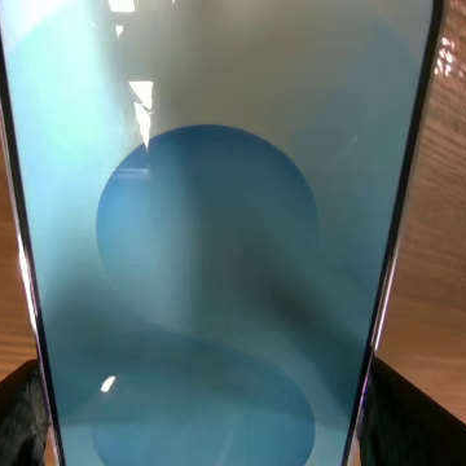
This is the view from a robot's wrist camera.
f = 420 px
I'd like to know the vertical offset, gripper frame, from my fingers' line to the phone. Use centimeters.
Answer:
5.8 cm up
How far is the phone from where the picture was taken, in centimeters?
Answer:
7.2 cm
